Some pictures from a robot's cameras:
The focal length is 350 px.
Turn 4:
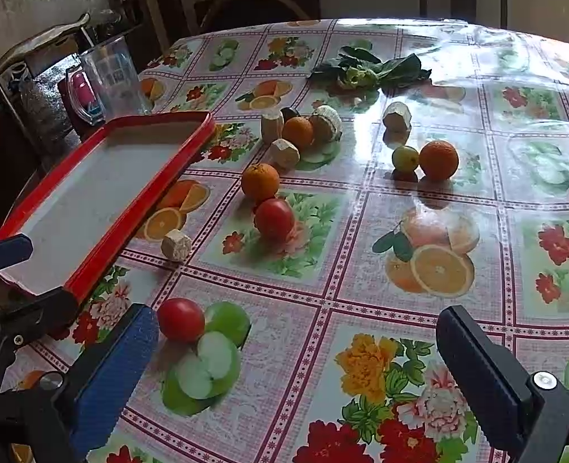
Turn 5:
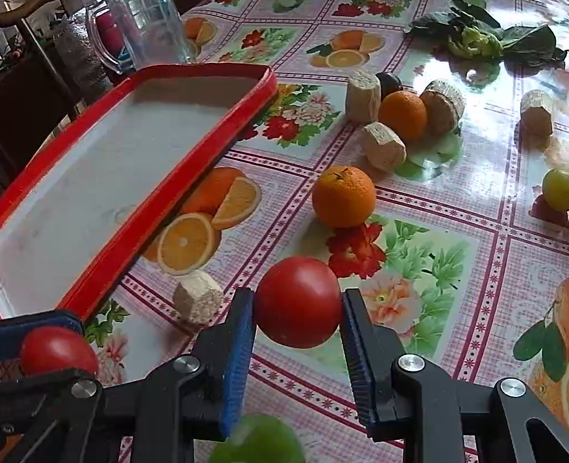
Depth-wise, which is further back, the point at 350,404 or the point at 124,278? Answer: The point at 124,278 is deeper.
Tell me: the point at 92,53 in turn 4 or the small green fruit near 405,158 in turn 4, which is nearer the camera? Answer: The small green fruit near 405,158 in turn 4 is in front.
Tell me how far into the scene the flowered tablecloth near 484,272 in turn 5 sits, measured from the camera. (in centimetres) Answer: Roughly 15.6 centimetres.
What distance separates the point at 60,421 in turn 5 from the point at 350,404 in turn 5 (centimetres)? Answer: About 11.6 centimetres.
